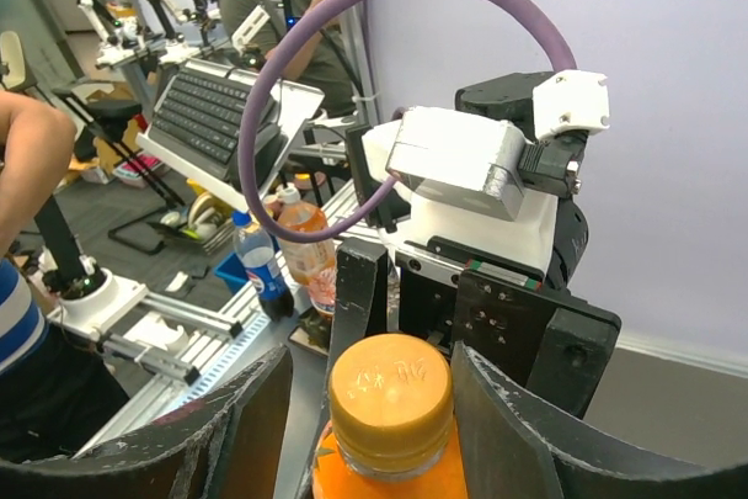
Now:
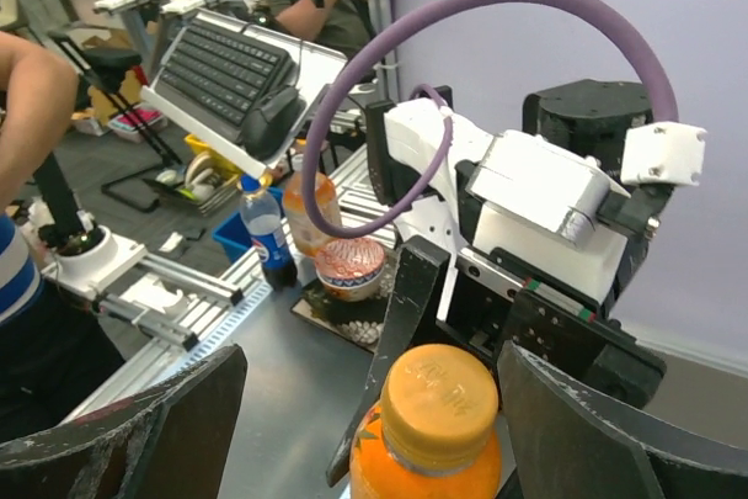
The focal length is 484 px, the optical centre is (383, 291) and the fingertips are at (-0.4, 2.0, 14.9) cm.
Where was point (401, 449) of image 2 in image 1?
[358, 455]
